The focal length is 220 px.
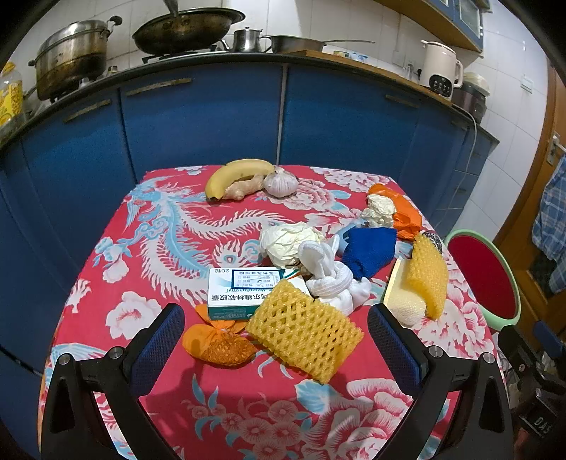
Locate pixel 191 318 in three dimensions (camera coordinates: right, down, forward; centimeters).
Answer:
(-8.3, 7.3, 18.9)

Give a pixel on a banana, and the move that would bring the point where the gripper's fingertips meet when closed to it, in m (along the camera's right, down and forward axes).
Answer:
[237,173], offset (-0.070, -0.153, 0.229)

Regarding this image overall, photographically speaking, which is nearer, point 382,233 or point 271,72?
point 382,233

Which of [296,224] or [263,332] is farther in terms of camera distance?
[296,224]

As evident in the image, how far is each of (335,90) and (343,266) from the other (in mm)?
479

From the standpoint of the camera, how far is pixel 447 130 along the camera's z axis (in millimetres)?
578

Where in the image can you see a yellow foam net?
(305, 331)

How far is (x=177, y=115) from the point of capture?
0.394m

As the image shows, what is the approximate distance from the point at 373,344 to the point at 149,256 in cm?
27.2

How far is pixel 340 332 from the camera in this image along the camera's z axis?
0.527 feet

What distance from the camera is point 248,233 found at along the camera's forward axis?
0.927ft

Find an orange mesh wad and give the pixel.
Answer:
(219, 345)

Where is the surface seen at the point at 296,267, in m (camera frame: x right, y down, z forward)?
(0.019, 0.025, 0.219)

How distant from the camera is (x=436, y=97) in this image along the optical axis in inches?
17.91

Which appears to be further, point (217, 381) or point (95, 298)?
point (95, 298)

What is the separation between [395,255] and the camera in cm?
27.1

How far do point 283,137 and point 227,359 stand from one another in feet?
1.667

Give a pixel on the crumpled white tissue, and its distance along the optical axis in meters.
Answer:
(331, 280), 0.182 meters

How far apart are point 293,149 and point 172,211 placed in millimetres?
362

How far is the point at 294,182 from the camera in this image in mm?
339

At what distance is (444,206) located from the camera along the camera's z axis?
0.903m

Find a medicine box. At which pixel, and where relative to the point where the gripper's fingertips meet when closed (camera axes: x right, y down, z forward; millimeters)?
[244,292], offset (-28, 8, 51)
